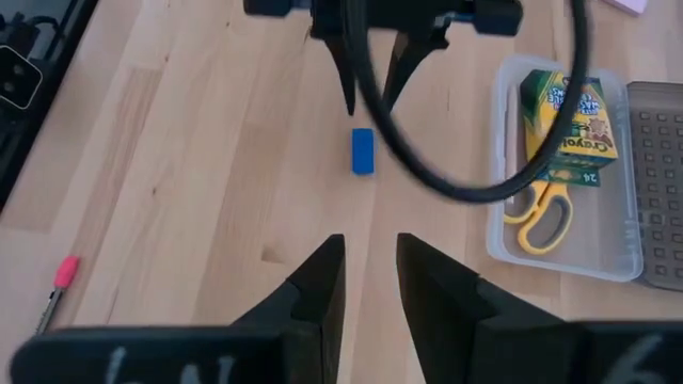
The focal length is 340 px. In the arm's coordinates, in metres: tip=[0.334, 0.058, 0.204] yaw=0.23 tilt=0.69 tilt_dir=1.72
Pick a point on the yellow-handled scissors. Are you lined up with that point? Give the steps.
Yellow-handled scissors: pixel (541, 218)
Where the gripper would land if lowered straight down: (337, 287)
Gap right in the image ≈ 0.200 m
Gap up in the image ≈ 0.066 m
Image right, in the arm's axes = (cos(yaw), sin(yaw)) = (cos(0.23), sin(0.23)) = (0.974, 0.228)
Image up, in the arm's axes = (-sin(yaw), cos(yaw)) = (-0.228, 0.974)
Move = gap right · image right + gap up · image up = 0.200 · (0.974, 0.228) + 0.066 · (-0.228, 0.974) = (0.180, 0.110) m
Target = tip + move = (0.334, 0.058) + (0.180, 0.110) = (0.514, 0.168) m
Length of the move = √(0.180² + 0.110²) = 0.211 m
Lined up (within 0.02 m)? 0.211 ≥ 0.02, so no
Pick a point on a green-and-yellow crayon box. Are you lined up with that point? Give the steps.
Green-and-yellow crayon box: pixel (589, 130)
Where the gripper would land if lowered straight down: (337, 287)
Gap right in the image ≈ 0.244 m
Gap up in the image ≈ 0.145 m
Image right, in the arm's axes = (cos(yaw), sin(yaw)) = (cos(0.23), sin(0.23)) = (0.974, 0.228)
Image up, in the arm's axes = (-sin(yaw), cos(yaw)) = (-0.228, 0.974)
Move = gap right · image right + gap up · image up = 0.244 · (0.974, 0.228) + 0.145 · (-0.228, 0.974) = (0.205, 0.197) m
Target = tip + move = (0.334, 0.058) + (0.205, 0.197) = (0.539, 0.255) m
Length of the move = √(0.205² + 0.197²) = 0.284 m
Lined up (within 0.02 m)? 0.284 ≥ 0.02, so no
